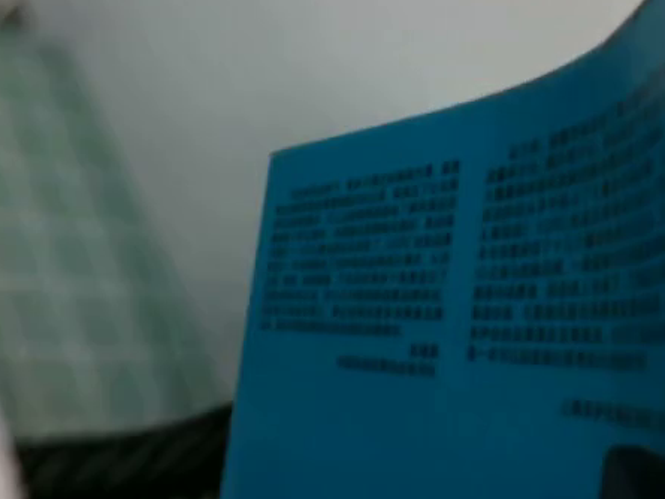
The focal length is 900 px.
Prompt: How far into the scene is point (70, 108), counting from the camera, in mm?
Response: approx. 619 mm

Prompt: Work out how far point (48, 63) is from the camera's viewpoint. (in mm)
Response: approx. 625 mm

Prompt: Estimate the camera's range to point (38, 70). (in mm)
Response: approx. 614 mm

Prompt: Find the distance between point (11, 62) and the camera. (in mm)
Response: approx. 600 mm

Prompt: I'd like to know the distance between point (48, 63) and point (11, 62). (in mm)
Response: approx. 30 mm

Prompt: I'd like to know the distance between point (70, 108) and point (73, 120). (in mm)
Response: approx. 10 mm

